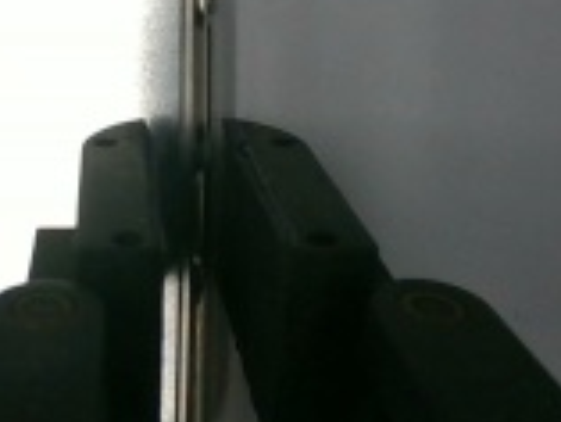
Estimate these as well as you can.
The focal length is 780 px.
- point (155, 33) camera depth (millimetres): 97
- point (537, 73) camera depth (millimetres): 108
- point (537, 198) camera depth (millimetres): 110
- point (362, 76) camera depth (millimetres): 110
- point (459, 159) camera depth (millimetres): 110
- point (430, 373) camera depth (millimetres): 65
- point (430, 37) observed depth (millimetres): 108
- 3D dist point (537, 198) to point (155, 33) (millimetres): 54
